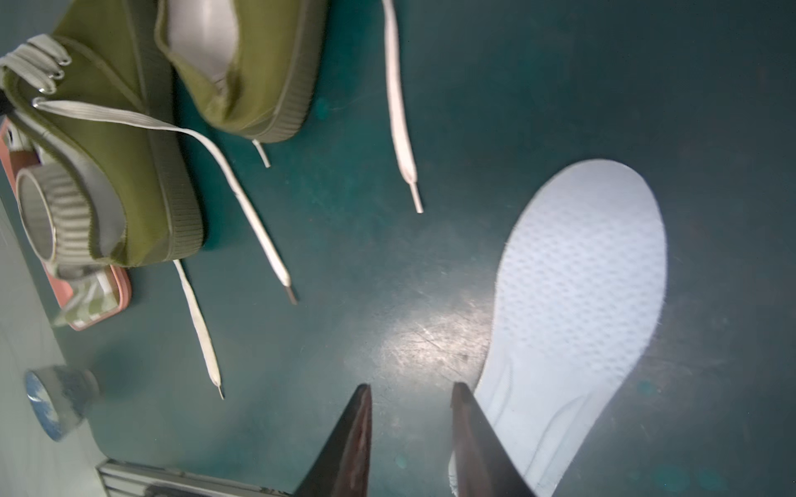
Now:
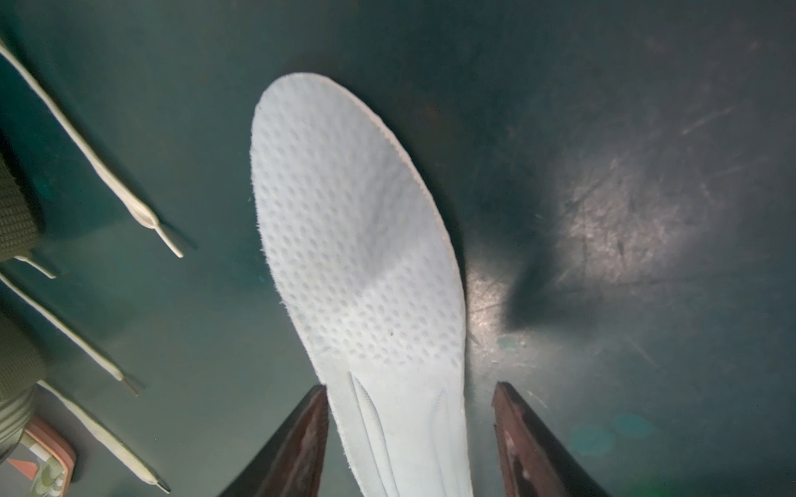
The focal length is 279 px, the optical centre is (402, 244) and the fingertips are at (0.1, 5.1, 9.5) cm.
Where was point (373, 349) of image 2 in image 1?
[542, 345]
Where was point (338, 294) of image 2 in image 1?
[542, 298]
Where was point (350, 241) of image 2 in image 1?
[578, 268]
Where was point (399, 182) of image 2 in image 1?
[650, 250]
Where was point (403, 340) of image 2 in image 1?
[574, 349]
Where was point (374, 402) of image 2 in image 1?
[514, 382]
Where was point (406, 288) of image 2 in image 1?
[602, 317]
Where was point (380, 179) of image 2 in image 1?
[636, 242]
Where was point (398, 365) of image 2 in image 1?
[557, 364]
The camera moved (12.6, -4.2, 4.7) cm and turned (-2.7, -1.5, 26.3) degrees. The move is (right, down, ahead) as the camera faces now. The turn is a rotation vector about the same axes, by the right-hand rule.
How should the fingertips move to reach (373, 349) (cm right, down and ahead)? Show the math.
In image 1: (542, 345)
Lens distortion: small
With the camera's turn undone = (542, 345) rotated by (2.7, 1.5, -26.3) degrees = (577, 258)
Disparity in x = 577 - 373 = 204 px
Pixels from centre = 577 - 402 = 175 px
Depth = (focal length * move right - pixels from centre * move ahead) / disparity = (279 * 12.6 - 175 * 4.7) / 204 = (3515.4 - 822.5) / 204 = 2692.9 / 204 = 13.2 cm
Right of the camera ~ -1.3 cm
Down from the camera ~ 4.6 cm
From the fingertips = (right, down, depth) - fingertips = (-1.3, 4.6, 13.2) - (0.1, 5.1, 9.5) = (-1.4, -0.5, 3.7) cm
Between the fingers? no
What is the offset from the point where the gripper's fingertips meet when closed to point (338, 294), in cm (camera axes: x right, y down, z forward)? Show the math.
In image 1: (542, 298)
Lens distortion: small
With the camera's turn undone = (542, 298) rotated by (2.7, 1.5, -26.3) degrees = (557, 216)
Disparity in x = 557 - 338 = 219 px
Pixels from centre = 557 - 402 = 155 px
Depth = (focal length * move right - pixels from centre * move ahead) / disparity = (279 * 12.6 - 155 * 4.7) / 219 = (3515.4 - 728.5) / 219 = 2786.9 / 219 = 12.7 cm
Right of the camera ~ -2.9 cm
Down from the camera ~ 2.1 cm
From the fingertips = (right, down, depth) - fingertips = (-2.9, 2.1, 12.7) - (0.1, 5.1, 9.5) = (-3.0, -3.0, 3.2) cm
Between the fingers? no
